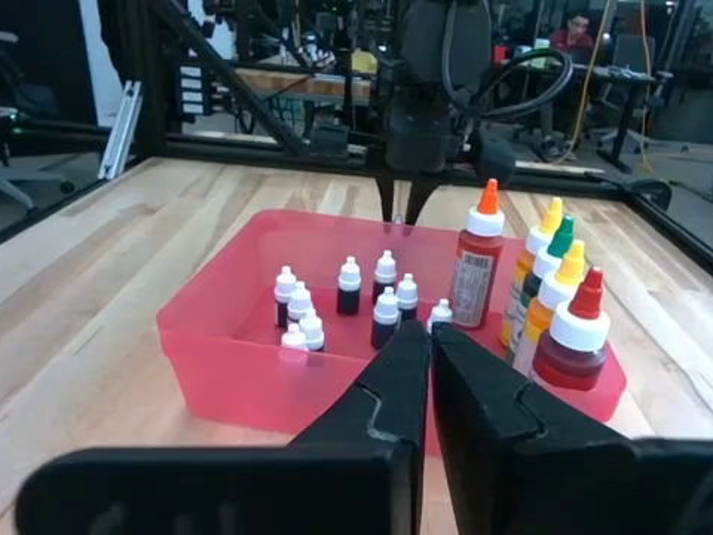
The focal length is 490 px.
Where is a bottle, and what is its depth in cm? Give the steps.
Position in the image: (480, 238)
Endpoints: (458, 248), (499, 257)
Apparent size = √((499 − 458)² + (257 − 248)²) = 42 px
Physical size ≈ 3.1 cm
Distance = focal length × physical size ÷ apparent size = 490 × 3.1 ÷ 42 = 36.2 cm
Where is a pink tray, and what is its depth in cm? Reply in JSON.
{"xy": [256, 388], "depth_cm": 26.2}
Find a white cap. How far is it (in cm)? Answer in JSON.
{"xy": [349, 281], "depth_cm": 37.8}
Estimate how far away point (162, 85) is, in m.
0.721
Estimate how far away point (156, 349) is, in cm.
33.8
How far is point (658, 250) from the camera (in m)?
0.592
